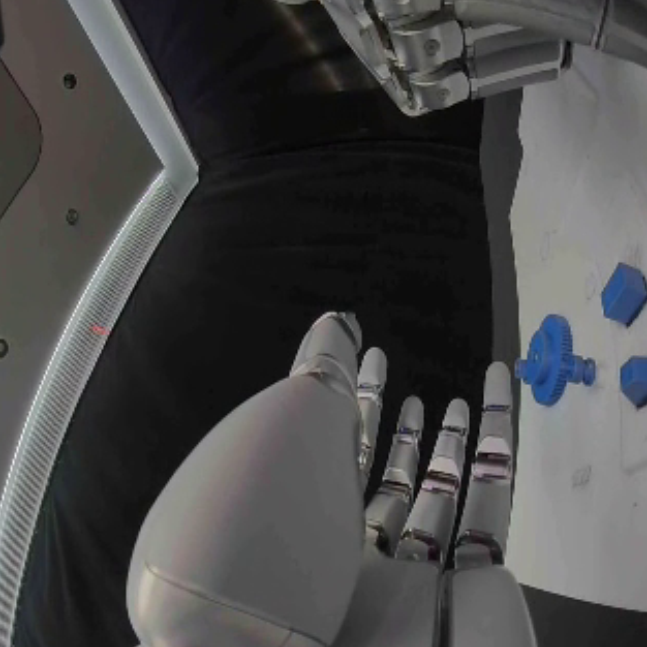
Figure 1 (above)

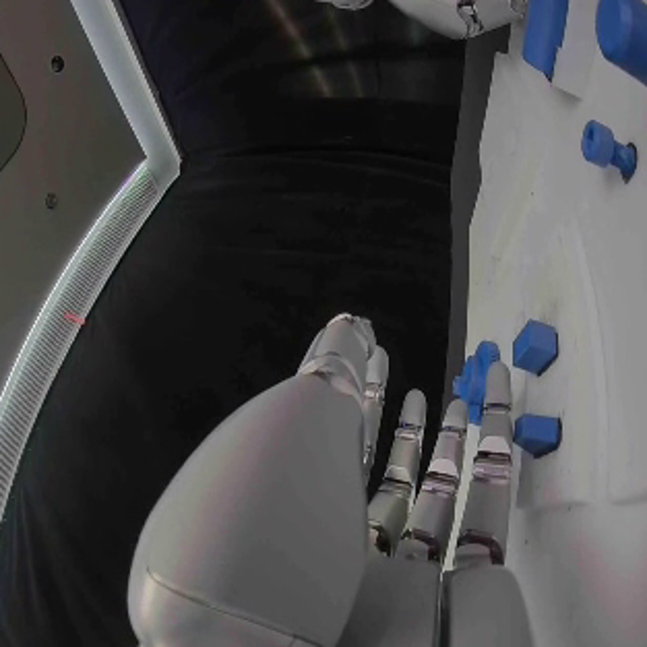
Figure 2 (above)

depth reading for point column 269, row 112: 107.7cm
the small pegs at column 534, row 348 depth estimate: 8.8cm
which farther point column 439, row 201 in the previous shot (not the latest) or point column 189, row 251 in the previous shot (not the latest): point column 189, row 251 in the previous shot (not the latest)
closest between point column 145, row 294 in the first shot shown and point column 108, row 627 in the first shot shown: point column 108, row 627 in the first shot shown
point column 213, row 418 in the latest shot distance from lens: 66.9cm
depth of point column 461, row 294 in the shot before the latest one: 67.7cm
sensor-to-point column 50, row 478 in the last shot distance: 63.0cm
